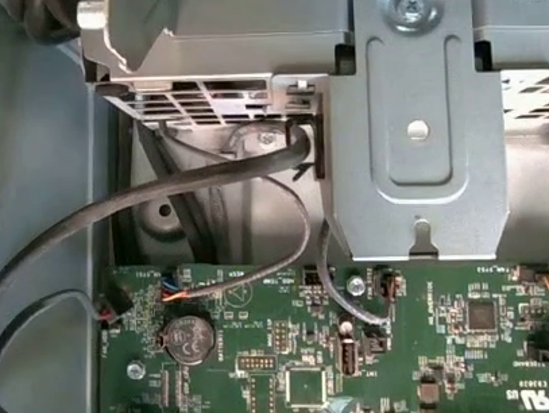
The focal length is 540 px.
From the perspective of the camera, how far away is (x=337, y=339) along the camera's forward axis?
22.8 cm

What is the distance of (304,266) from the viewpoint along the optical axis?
23.3cm

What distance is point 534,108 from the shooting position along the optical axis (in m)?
0.215

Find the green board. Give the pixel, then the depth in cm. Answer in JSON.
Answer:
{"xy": [461, 354], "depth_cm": 23.2}

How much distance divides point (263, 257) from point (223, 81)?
10.7 centimetres

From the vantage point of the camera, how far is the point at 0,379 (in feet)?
0.507

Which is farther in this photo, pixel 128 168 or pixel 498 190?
pixel 128 168

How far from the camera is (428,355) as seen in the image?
23.2cm

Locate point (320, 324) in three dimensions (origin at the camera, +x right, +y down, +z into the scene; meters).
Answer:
(0.019, 0.050, 0.232)

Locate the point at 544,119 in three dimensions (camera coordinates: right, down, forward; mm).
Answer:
(118, -38, 239)

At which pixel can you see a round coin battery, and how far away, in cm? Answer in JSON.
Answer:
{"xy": [185, 339], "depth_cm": 22.6}

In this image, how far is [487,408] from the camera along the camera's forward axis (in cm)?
23.1

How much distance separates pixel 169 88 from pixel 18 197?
0.059 meters

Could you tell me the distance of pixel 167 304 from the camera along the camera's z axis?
0.763 ft

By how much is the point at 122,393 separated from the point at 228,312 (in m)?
0.058

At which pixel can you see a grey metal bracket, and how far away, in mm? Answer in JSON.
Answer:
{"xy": [413, 112], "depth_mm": 151}

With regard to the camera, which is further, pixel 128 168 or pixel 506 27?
pixel 128 168

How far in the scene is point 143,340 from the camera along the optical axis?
0.762 feet

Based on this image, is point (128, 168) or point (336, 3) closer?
point (336, 3)

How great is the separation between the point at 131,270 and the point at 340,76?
0.433 feet
